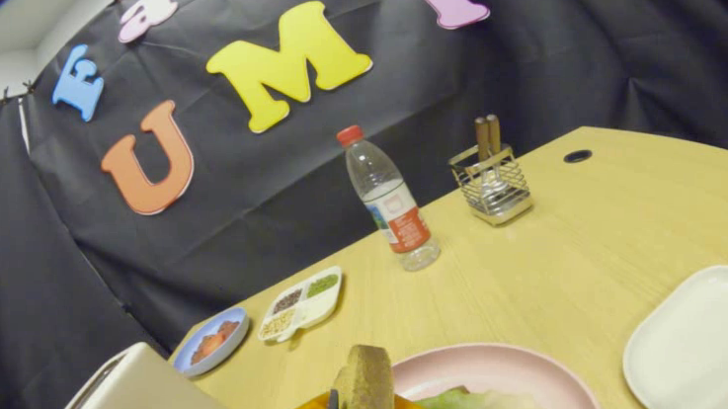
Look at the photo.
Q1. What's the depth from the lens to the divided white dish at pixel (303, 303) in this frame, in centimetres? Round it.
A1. I'd estimate 50 centimetres.

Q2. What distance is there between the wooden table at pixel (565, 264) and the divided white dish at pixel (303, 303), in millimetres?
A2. That's roughly 400 millimetres.

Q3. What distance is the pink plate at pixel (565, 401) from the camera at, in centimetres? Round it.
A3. It's 12 centimetres away.

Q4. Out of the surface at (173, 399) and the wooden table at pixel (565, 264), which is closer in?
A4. It's the surface at (173, 399).

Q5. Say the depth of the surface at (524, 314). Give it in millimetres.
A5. Close to 257 millimetres.

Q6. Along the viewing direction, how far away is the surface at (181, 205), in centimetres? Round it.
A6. The camera is 80 centimetres from the surface at (181, 205).

